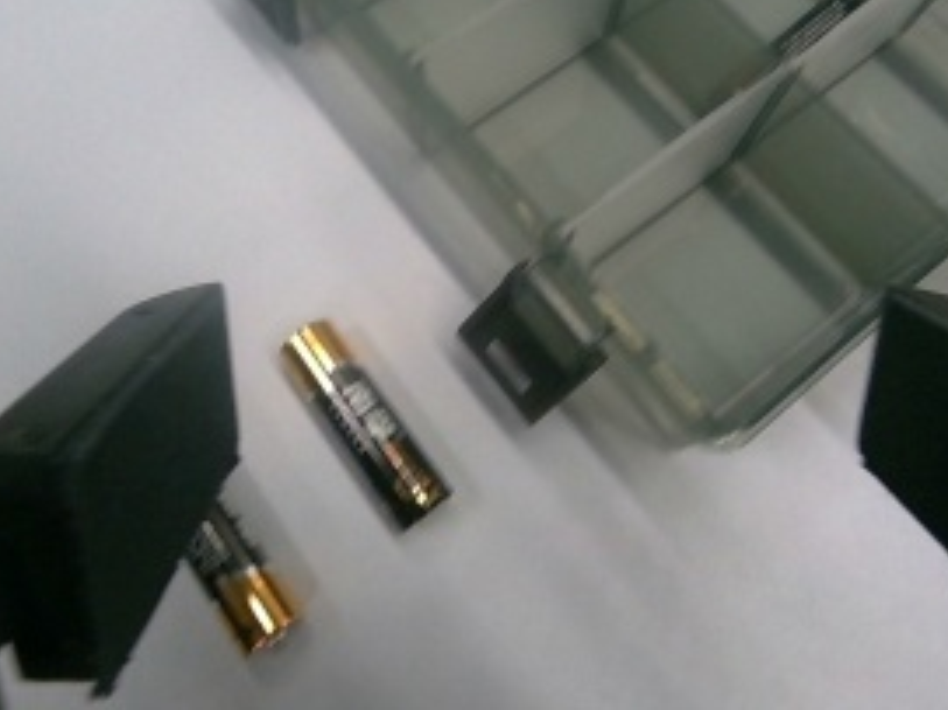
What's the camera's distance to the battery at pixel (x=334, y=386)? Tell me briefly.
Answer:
The depth of the battery at pixel (x=334, y=386) is 17.5 centimeters.
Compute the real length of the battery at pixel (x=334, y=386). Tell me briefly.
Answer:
A ruler laid along the battery at pixel (x=334, y=386) would read about 5.0 centimeters.
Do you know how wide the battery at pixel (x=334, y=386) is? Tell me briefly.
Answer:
The span of the battery at pixel (x=334, y=386) from edge to edge is 1.3 centimeters.
